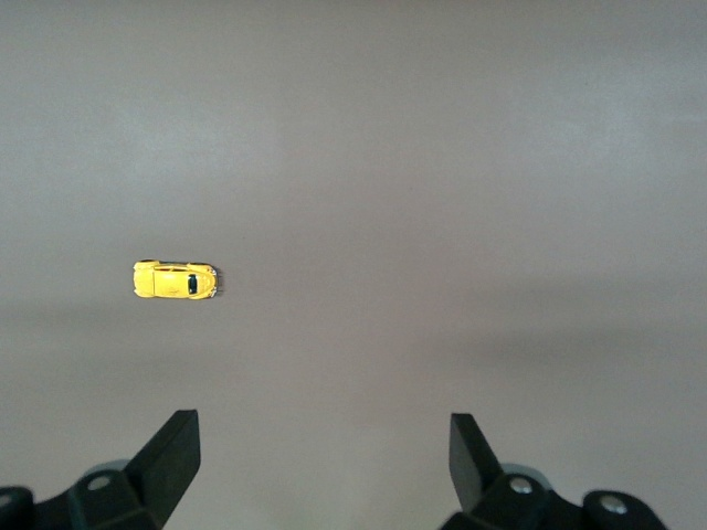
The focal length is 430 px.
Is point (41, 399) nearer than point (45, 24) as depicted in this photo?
No

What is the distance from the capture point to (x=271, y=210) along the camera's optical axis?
54.9 cm

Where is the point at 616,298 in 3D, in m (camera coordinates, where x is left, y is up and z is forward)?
(-0.338, -0.041, 0.550)

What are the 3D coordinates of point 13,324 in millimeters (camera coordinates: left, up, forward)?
(472, -79, 583)

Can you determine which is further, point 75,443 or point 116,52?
point 75,443

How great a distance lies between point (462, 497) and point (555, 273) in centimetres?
47.5

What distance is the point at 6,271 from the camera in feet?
1.87

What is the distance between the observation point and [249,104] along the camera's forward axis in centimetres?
52.6

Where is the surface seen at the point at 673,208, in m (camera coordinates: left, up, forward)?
(-0.396, 0.073, 0.529)

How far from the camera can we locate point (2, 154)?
0.55 meters

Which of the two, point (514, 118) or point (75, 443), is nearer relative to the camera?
point (514, 118)

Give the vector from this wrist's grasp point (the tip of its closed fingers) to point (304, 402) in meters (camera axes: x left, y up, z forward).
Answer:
(0.061, -0.128, 0.427)

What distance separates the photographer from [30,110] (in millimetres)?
535

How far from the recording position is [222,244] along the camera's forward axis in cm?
55.8

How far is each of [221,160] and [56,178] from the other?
0.22 meters

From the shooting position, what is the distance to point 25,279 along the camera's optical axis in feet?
1.88

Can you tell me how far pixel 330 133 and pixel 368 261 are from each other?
0.549ft

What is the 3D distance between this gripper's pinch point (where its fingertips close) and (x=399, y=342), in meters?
0.41

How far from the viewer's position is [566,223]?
0.54 m

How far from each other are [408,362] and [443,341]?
2.17 inches

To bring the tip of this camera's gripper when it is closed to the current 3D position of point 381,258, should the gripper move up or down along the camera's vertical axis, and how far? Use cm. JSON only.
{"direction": "up", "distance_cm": 7.0}

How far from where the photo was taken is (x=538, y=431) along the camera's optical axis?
582 millimetres

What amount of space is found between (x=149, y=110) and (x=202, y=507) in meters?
0.56

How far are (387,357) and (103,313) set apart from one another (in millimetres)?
391

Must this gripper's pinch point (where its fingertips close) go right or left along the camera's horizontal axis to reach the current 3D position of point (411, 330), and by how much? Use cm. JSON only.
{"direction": "right", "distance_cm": 8.4}

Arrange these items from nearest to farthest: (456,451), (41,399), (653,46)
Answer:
1. (456,451)
2. (653,46)
3. (41,399)

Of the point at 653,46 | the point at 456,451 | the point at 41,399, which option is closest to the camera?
the point at 456,451
